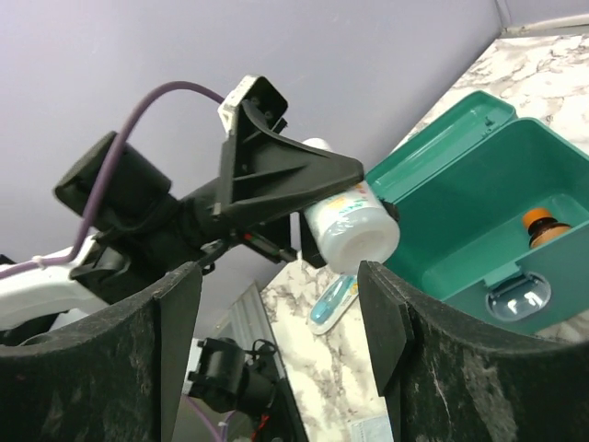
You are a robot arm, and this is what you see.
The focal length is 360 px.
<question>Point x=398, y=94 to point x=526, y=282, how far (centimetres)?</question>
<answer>53.5</answer>
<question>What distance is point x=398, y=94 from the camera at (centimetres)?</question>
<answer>72.9</answer>
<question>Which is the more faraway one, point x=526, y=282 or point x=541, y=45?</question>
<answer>point x=541, y=45</answer>
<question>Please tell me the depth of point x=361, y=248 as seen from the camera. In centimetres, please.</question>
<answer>20.0</answer>
